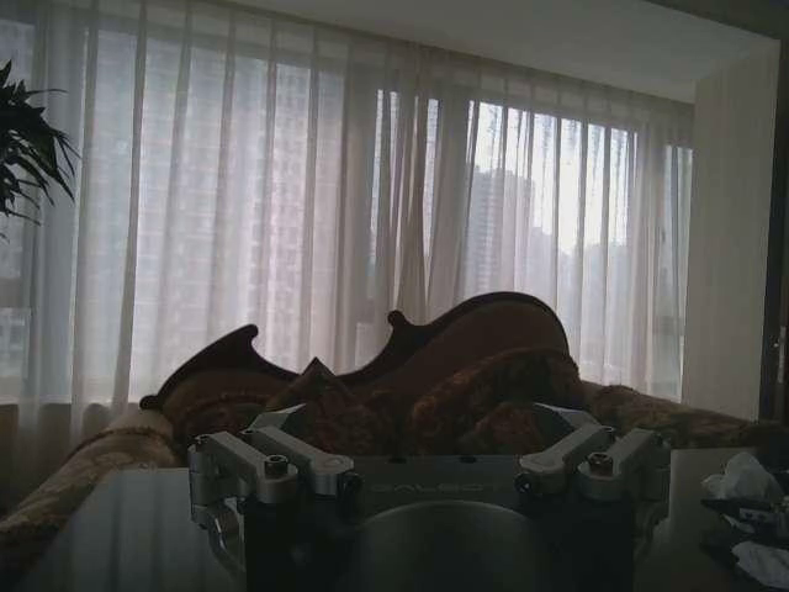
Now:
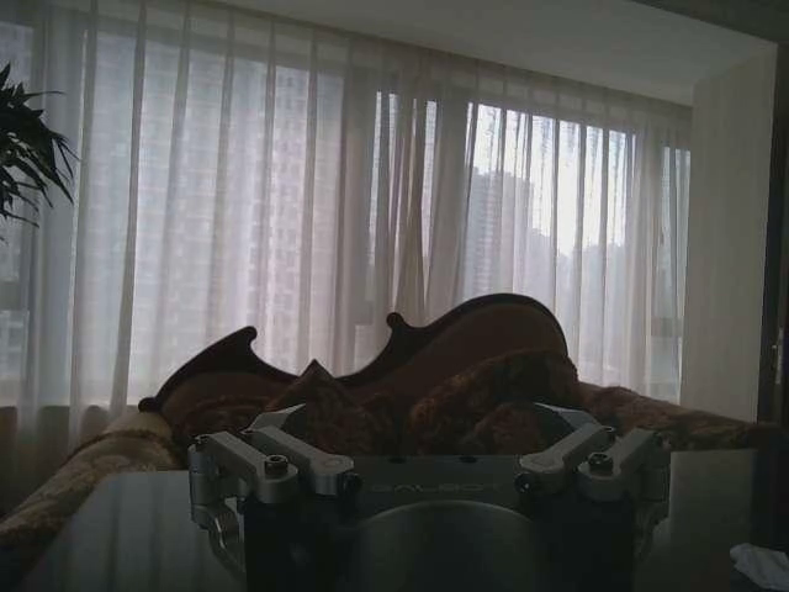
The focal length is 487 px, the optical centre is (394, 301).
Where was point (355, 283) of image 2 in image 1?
[356, 281]
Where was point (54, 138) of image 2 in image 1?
[56, 136]
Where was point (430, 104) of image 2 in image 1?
[432, 102]
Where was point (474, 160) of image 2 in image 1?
[475, 158]
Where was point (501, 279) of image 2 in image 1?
[502, 277]
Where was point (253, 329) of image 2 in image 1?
[254, 327]
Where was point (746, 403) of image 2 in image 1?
[747, 402]
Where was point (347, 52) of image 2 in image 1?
[348, 50]
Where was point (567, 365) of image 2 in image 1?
[568, 364]
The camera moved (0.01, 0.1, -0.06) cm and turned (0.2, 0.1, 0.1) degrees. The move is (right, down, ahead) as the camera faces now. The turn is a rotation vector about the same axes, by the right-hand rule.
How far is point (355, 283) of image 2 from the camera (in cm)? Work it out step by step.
In image 1: (356, 281)
Lens distortion: small
With the camera's turn undone = (356, 281) rotated by (-0.2, -0.1, -0.1) degrees = (355, 283)
Shift in x = 355 - 355 = 0 px, too small to triangulate
Depth by eye ≈ 246.4 cm
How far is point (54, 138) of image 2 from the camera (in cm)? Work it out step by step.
In image 1: (56, 136)
Lens distortion: small
With the camera's turn undone = (56, 136) rotated by (-0.2, -0.1, -0.1) degrees = (55, 138)
Shift in x = 55 - 54 = 1 px, too small to triangulate
Depth by eye ≈ 162.5 cm
